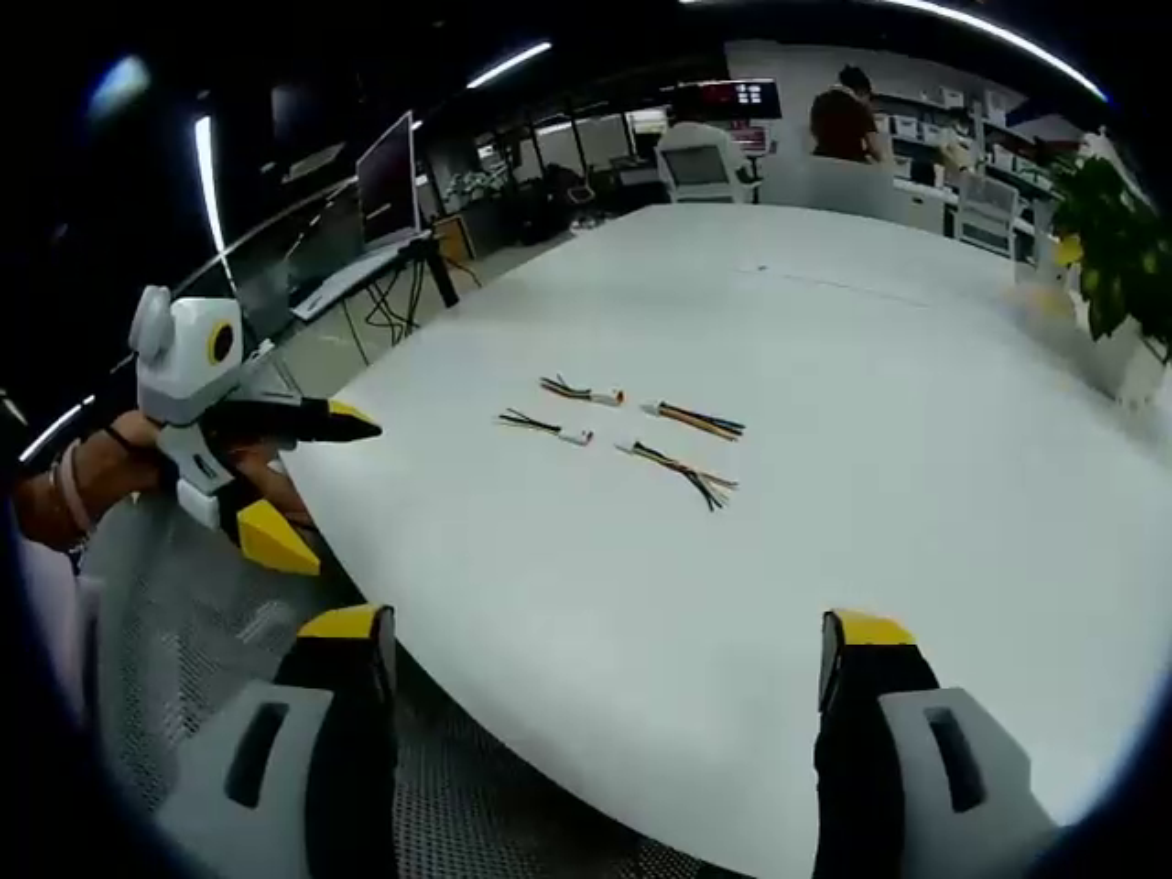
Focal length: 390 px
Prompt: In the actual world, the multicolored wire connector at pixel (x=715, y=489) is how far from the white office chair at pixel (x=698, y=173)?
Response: They're about 240.5 centimeters apart.

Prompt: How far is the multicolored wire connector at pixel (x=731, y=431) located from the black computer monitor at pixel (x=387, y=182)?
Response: Approximately 77.0 centimeters.

